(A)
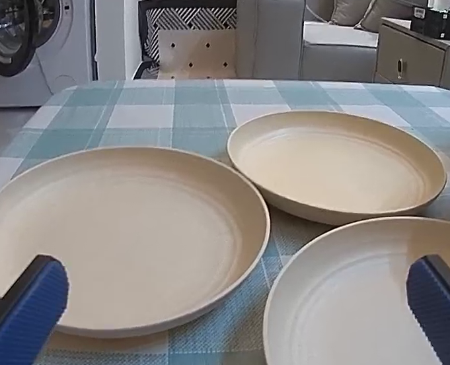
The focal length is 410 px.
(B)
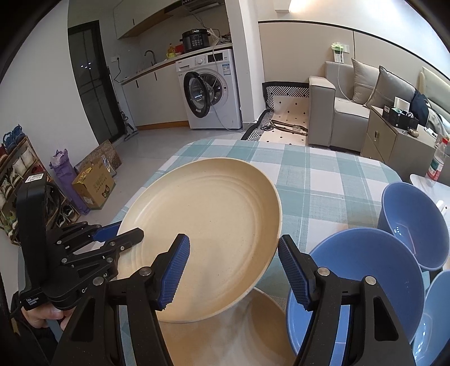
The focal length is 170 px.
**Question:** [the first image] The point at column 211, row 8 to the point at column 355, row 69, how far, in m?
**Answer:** 0.97 meters

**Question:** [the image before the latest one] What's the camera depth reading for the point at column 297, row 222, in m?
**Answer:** 0.30 meters

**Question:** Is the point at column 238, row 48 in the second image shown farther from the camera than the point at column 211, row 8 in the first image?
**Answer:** no

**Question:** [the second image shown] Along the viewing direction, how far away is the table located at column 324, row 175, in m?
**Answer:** 0.36 meters

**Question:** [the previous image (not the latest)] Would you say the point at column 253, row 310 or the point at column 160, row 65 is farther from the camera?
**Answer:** the point at column 160, row 65

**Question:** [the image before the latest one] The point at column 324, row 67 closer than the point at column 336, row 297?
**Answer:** no

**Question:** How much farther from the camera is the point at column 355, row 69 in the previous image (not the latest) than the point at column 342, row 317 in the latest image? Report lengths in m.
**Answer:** 1.32 meters

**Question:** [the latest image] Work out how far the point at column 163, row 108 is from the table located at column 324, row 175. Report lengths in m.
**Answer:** 2.19 meters

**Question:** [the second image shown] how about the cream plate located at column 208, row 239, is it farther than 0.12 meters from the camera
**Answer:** yes

